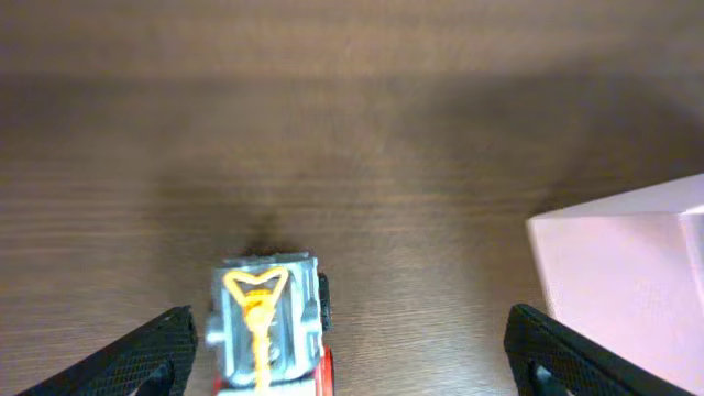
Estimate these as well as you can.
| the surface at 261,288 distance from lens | 14.7 cm. |
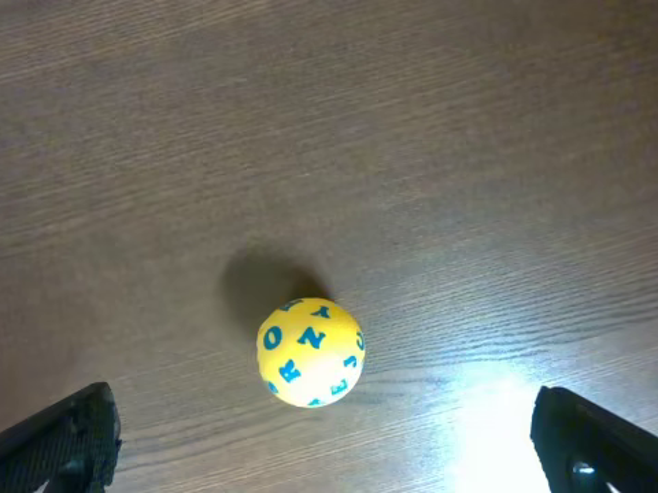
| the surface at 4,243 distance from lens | 28.6 cm. |
